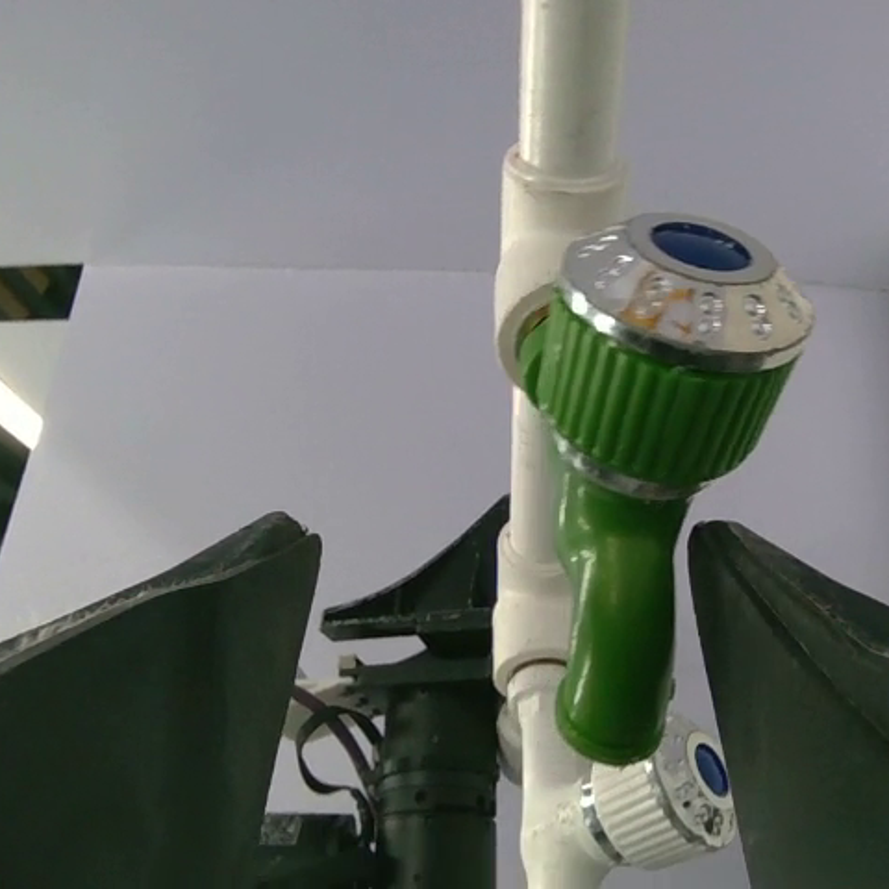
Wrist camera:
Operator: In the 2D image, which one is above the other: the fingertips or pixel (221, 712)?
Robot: The fingertips
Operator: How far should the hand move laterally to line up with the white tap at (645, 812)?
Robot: Right 38 mm
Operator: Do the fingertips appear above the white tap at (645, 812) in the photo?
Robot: Yes
